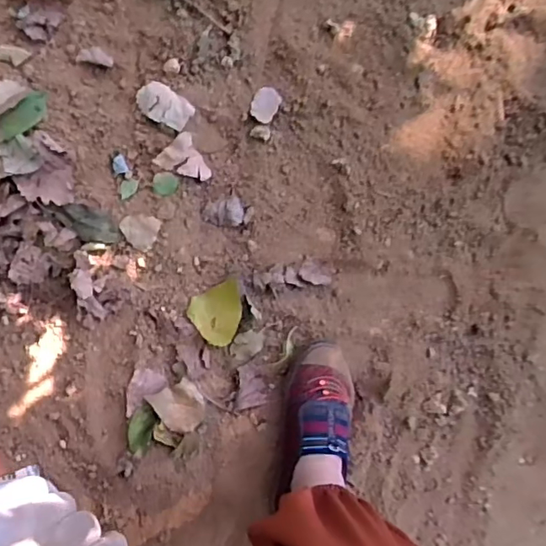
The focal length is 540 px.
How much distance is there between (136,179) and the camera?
2.241 ft

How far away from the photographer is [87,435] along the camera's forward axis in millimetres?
641

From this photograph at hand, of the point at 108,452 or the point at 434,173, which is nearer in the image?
the point at 108,452

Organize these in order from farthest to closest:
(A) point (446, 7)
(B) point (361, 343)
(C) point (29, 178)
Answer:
(A) point (446, 7)
(B) point (361, 343)
(C) point (29, 178)

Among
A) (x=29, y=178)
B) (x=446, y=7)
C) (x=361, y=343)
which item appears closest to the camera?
(x=29, y=178)

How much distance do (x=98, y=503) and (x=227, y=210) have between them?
39.9 centimetres

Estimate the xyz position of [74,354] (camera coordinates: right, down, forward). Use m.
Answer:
(-0.246, 0.100, 0.645)

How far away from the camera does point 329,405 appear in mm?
640

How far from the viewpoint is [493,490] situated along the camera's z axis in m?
0.684

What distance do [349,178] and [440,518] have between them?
445 mm

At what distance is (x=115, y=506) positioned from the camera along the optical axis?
0.634 m

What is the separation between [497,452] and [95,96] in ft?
2.201

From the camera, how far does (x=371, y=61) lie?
0.758m

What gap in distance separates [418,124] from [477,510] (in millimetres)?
502

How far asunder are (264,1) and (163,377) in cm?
49.5

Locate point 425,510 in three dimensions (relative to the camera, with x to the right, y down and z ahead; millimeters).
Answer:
(189, 296, 678)

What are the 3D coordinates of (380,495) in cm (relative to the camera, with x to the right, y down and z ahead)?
(13.1, 27.5, 66.7)

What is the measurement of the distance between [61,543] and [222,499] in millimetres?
410

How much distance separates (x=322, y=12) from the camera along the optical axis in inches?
29.40

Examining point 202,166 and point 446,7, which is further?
point 446,7

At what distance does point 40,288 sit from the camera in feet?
2.099

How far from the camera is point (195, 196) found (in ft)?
2.306
